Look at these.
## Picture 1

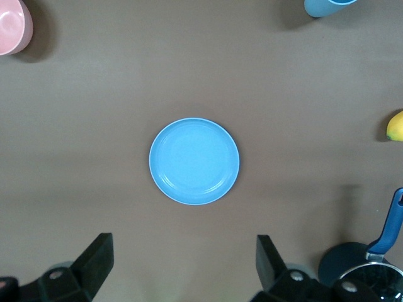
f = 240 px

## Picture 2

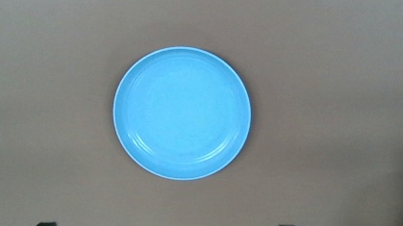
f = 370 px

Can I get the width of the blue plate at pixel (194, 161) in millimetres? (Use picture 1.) 202 millimetres
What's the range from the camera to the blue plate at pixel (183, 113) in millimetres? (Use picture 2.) 556 millimetres
